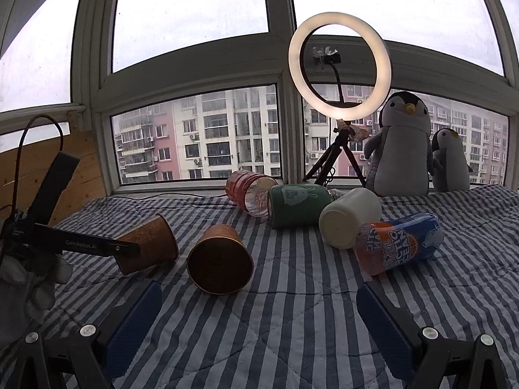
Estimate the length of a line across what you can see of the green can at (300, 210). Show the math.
Actual span ≈ 7.3 cm
Opposite edges: (299, 184), (302, 225)
Apparent span = √((302 − 299)² + (225 − 184)²) = 41 px
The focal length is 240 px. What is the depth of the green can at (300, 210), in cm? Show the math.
Distance = focal length × actual span / apparent span = 240 × 7.3 / 41 = 42.7 cm
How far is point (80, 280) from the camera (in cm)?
28.1
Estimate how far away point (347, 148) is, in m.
0.54
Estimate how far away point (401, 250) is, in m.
0.24
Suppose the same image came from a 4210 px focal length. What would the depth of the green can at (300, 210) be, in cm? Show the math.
Distance = focal length × actual span / apparent span = 4210 × 7.3 / 41 = 749.6 cm
